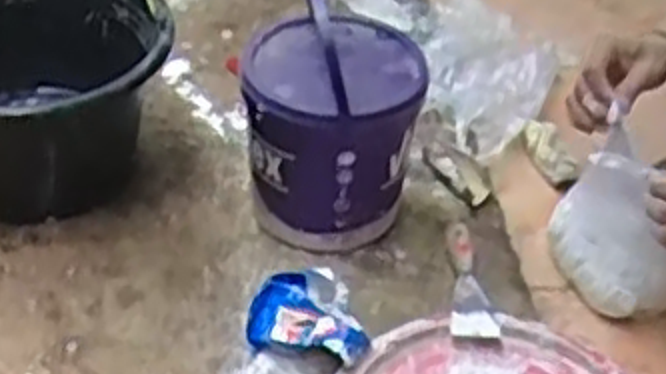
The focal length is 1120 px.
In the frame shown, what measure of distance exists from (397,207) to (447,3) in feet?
1.717

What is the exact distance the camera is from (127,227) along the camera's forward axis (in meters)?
1.191

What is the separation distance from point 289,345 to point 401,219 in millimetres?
211

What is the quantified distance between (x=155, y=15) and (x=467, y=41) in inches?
17.06

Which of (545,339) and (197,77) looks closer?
(545,339)

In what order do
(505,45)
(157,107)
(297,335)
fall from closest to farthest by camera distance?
(297,335)
(157,107)
(505,45)

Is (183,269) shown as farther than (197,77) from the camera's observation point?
No

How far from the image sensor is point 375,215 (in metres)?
1.144

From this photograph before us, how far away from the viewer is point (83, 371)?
1.054m

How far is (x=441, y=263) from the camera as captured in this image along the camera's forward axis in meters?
1.175

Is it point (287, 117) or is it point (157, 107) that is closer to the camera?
point (287, 117)

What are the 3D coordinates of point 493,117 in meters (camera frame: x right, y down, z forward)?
(0.193, -0.084, 1.364)

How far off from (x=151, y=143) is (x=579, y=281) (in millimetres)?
502

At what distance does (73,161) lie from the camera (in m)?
1.124

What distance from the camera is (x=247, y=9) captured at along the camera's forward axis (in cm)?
152.7

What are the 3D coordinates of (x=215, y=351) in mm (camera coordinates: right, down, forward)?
(-114, 158, 1068)

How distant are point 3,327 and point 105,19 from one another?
14.35 inches

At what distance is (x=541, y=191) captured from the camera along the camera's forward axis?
128.2 cm

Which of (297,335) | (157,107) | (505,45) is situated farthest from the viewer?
(505,45)

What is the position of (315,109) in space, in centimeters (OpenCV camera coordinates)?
(-1.7, -7.3, 106.3)

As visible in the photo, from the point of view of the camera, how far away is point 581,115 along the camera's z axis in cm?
115.3

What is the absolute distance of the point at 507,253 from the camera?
47.14 inches

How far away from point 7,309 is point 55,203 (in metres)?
0.125
